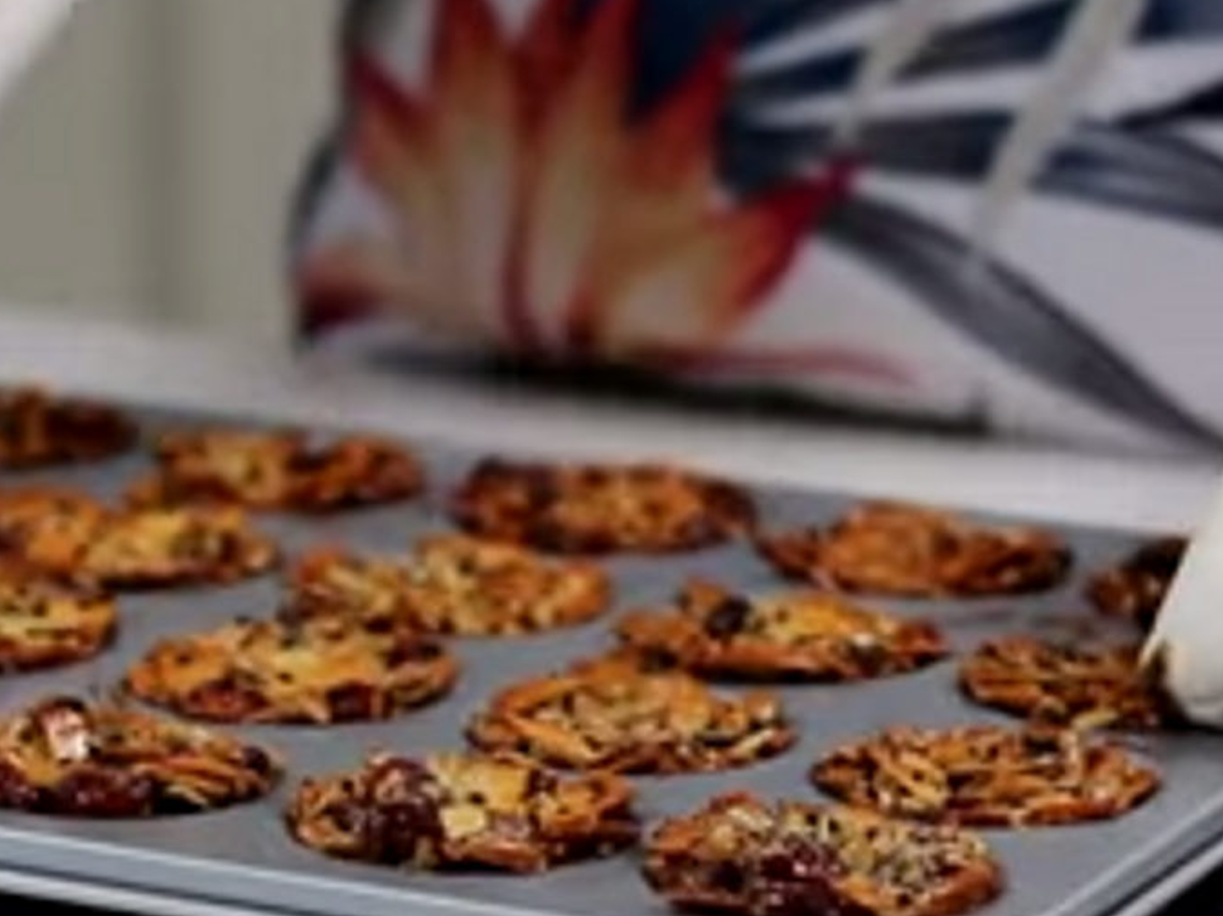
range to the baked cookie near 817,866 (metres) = 1.31
